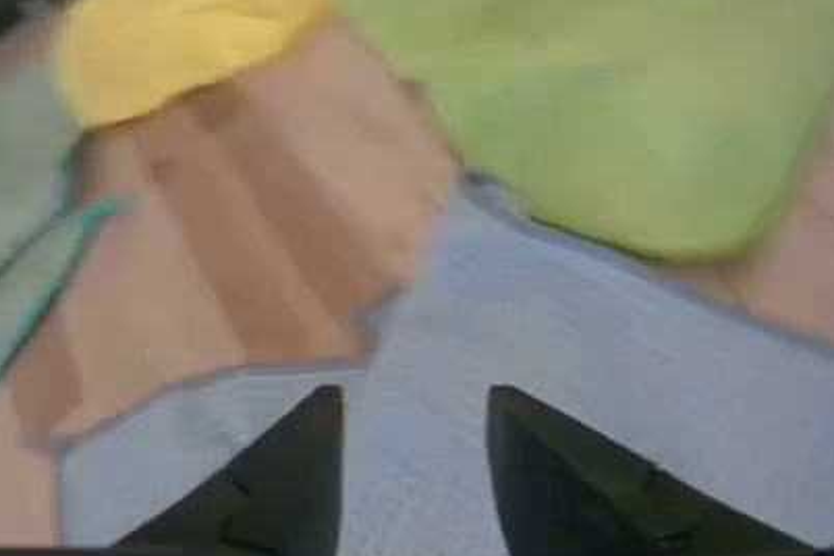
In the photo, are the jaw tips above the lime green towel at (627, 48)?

No.

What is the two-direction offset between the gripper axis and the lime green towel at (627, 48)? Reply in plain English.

Move 124 mm right and 52 mm up to align with the lime green towel at (627, 48).

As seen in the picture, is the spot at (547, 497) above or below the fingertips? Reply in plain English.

The spot at (547, 497) appears below the fingertips in the picture.

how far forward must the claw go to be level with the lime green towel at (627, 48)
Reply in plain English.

The lime green towel at (627, 48) is 255 mm ahead.

